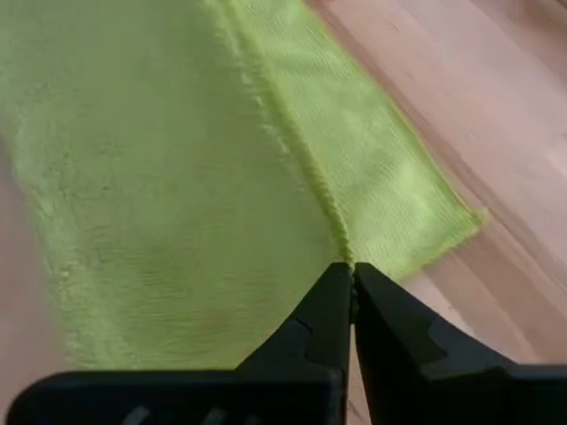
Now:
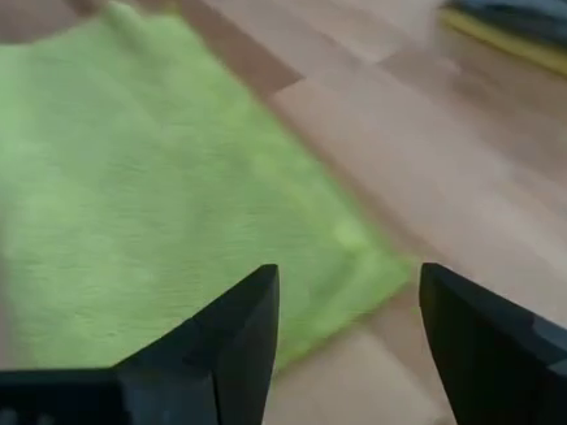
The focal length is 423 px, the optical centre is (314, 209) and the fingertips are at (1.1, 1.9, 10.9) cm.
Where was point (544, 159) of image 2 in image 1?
out of view
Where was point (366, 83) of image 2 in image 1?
out of view
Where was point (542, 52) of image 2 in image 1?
out of view
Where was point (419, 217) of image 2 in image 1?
[487, 165]
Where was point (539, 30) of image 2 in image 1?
out of view
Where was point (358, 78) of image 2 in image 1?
out of view
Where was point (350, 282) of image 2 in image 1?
[415, 228]
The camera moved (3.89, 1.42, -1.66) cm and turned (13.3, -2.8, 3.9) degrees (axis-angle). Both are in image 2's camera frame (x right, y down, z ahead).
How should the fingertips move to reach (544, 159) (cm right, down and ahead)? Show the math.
Same point in image 1: out of view, so can't triangulate
Depth by eye ≈ 23.9 cm
Right of the camera = (x − centre x) × depth ÷ focal length = (544 − 314) × 23.9 ÷ 423 = 13.0 cm
Down from the camera = (y − centre y) × depth ÷ focal length = (159 − 209) × 23.9 ÷ 423 = -2.8 cm
From the fingertips = (right, down, depth) − fingertips = (13.0, -2.8, 23.9) − (1.1, 1.9, 10.9) = (11.9, -4.7, 13.0) cm
Would the fingertips close on that exact spot? no
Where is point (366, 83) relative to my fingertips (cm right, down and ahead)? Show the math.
Same point in image 1: out of view, so can't triangulate
Depth by eye ≈ 27.8 cm
Right of the camera = (x − centre x) × depth ÷ focal length = (366 − 314) × 27.8 ÷ 423 = 3.4 cm
Down from the camera = (y − centre y) × depth ÷ focal length = (83 − 209) × 27.8 ÷ 423 = -8.3 cm
From the fingertips = (right, down, depth) − fingertips = (3.4, -8.3, 27.8) − (1.1, 1.9, 10.9) = (2.3, -10.2, 16.9) cm
Would the fingertips close on that exact spot? no
